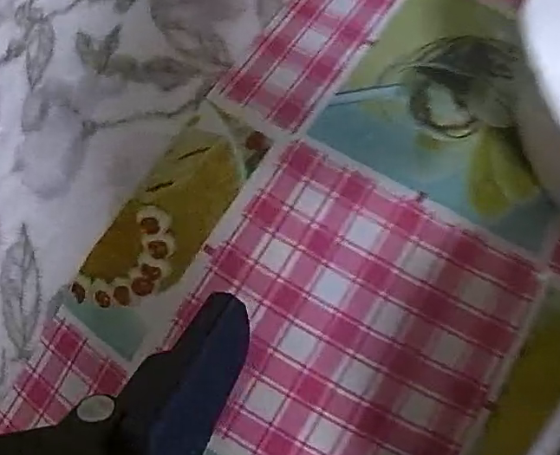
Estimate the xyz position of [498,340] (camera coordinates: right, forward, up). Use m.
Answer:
(0.083, 0.194, -0.046)

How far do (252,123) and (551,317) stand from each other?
0.154 meters

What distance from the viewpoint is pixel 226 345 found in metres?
0.107

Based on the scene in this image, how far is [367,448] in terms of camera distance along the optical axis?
18.8 cm

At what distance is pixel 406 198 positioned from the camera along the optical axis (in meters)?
0.217

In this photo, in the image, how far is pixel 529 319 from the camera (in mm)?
195

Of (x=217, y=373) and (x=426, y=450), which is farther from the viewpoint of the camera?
(x=426, y=450)

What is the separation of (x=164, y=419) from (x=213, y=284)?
135 mm

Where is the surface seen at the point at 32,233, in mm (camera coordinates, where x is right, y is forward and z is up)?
(-118, 233, -6)

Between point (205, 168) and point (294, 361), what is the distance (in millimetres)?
90

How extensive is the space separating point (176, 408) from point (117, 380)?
0.137 meters

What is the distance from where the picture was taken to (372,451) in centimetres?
18.8

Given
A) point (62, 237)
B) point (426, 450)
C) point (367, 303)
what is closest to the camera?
point (426, 450)

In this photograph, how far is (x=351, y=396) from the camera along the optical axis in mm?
195

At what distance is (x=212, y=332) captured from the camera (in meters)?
0.102

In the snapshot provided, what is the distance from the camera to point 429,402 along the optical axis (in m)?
0.191

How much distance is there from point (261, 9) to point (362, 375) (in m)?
0.182

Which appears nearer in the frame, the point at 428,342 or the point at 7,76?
the point at 428,342

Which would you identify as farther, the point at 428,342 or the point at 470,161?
the point at 470,161

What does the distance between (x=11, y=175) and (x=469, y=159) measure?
8.69 inches

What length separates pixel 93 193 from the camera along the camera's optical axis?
0.772 feet

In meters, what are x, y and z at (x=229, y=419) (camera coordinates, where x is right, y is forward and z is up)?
(-0.023, 0.198, -0.074)

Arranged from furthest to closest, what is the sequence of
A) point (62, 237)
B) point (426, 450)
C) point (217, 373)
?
point (62, 237)
point (426, 450)
point (217, 373)
